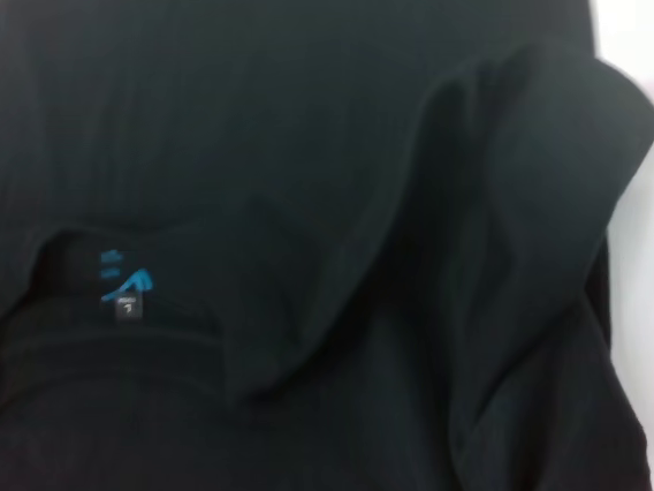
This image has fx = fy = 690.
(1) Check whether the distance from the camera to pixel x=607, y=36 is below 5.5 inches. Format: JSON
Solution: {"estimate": false}
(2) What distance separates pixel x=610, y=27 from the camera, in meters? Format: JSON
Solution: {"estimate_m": 0.310}
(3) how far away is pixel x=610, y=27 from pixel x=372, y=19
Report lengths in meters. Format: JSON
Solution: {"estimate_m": 0.117}
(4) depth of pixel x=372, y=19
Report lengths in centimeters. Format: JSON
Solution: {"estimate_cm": 36.2}
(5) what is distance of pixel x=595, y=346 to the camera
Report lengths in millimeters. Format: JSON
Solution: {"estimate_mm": 253}
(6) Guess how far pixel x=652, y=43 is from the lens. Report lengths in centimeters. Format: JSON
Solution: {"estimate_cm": 29.8}
